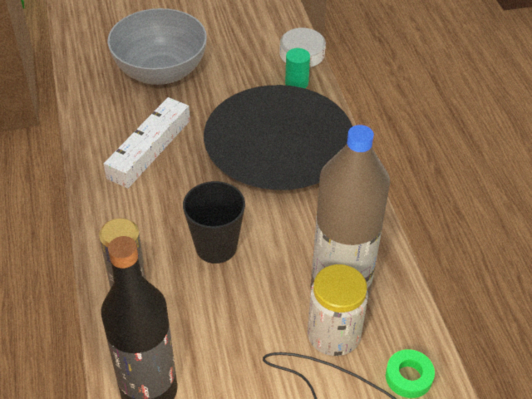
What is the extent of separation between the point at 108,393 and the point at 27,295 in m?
1.099

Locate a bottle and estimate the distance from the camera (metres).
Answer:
(351, 207), 1.024 metres

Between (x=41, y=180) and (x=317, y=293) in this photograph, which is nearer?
(x=317, y=293)

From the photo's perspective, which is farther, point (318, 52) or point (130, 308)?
point (318, 52)

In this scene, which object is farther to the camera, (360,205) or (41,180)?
(41,180)

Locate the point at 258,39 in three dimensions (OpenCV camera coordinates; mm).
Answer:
(-15, -308, 1612)

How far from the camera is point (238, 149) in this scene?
140.6cm

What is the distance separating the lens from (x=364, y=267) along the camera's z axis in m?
1.123

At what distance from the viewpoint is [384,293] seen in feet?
3.992

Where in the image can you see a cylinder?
(298, 67)

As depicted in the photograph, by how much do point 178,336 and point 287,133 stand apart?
0.435m

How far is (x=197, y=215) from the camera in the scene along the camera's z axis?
4.095 feet

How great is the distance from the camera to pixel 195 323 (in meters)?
1.179

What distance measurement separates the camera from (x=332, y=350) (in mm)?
1130

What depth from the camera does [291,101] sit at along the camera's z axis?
4.839ft

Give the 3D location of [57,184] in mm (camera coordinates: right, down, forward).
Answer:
(-594, -44, 2387)

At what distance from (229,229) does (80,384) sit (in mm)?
953

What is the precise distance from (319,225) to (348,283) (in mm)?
84

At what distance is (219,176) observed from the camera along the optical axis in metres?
1.369
